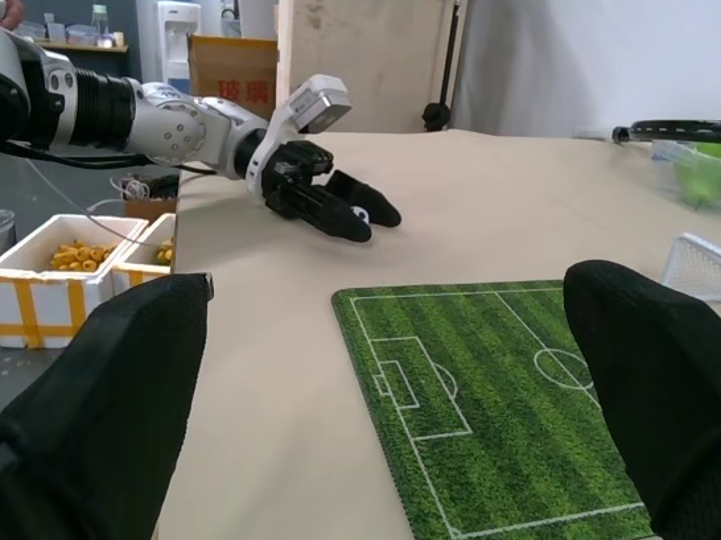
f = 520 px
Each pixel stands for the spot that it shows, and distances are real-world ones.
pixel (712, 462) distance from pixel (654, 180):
0.740 metres.
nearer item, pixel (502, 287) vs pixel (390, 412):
Pixel (390, 412).
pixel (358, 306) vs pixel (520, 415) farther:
Pixel (358, 306).
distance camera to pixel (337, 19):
1.048 metres.
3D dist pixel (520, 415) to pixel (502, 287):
0.135 metres.
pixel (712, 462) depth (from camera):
0.063 metres.
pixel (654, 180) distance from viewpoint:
0.694 metres.
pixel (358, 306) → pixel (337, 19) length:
0.896 metres.
